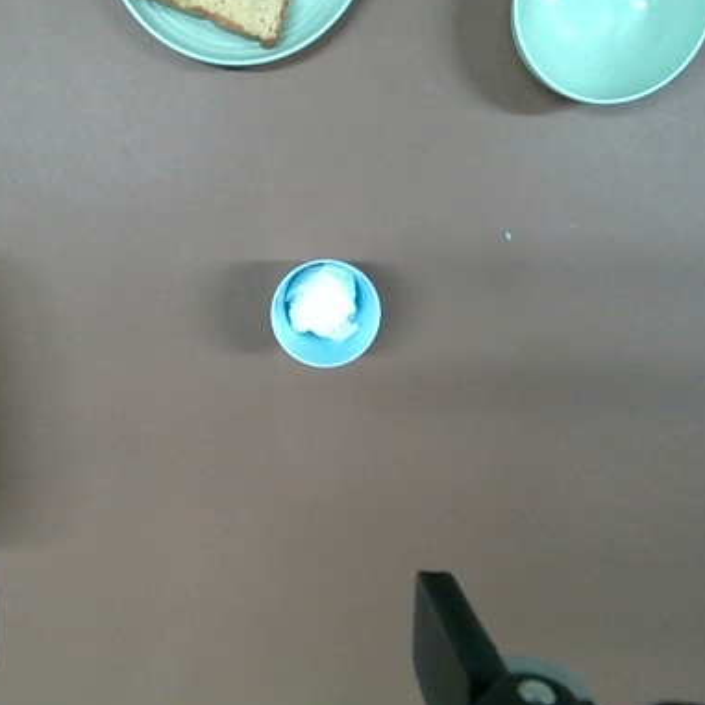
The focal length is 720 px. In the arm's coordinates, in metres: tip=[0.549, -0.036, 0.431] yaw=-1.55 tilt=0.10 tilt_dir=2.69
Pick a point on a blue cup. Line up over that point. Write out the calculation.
Blue cup: pixel (326, 313)
Going straight down, the gripper lands at: (261, 321)
Error right in the image ~ 0.051 m
Error up in the image ~ 0.012 m
Image right, in the arm's axes = (cos(yaw), sin(yaw)) = (cos(-1.55), sin(-1.55)) = (0.021, -1.000)
Image up, in the arm's axes = (-sin(yaw), cos(yaw)) = (1.000, 0.021)
Move = error right * image right + error up * image up = 0.051 * (0.021, -1.000) + 0.012 * (1.000, 0.021) = (0.013, -0.051) m
New position = tip + move = (0.549, -0.036) + (0.013, -0.051) = (0.562, -0.087) m
Distance to move = sqrt(0.013**2 + (-0.051)**2) = 0.053 m
Already lined up (within 0.02 m)? 0.053 >= 0.02, so no
